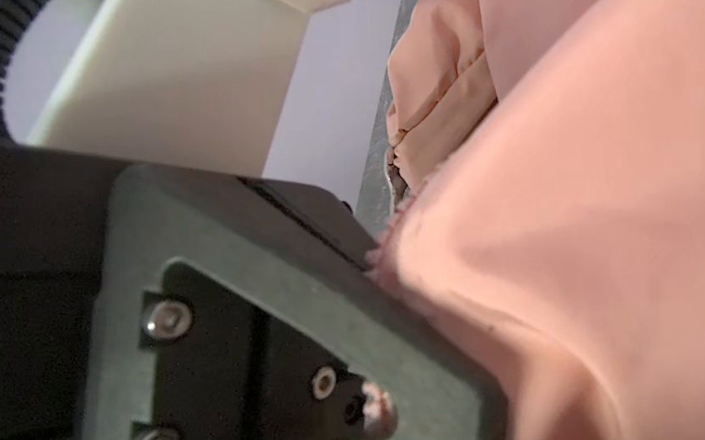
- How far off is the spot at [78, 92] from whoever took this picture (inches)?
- about 5.2 in
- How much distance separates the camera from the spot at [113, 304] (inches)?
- about 4.6 in
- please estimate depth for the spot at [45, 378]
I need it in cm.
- about 12.0 cm
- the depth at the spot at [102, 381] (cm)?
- about 11.6 cm
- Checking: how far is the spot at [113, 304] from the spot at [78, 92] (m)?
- about 0.043 m
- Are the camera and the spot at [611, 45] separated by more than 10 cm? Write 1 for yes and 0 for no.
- 0
